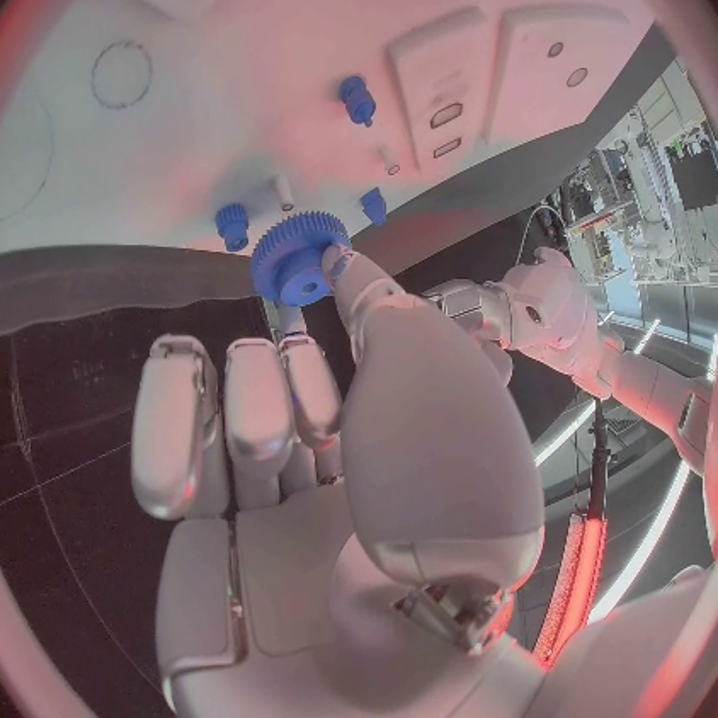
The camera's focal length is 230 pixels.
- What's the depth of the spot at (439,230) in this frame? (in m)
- 0.403 meters.
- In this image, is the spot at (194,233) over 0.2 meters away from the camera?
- No.
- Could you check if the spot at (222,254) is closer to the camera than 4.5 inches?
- No.
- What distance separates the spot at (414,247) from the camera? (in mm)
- 451 millimeters.
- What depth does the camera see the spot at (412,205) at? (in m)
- 0.255 meters.
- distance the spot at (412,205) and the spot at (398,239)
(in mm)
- 108 millimeters.
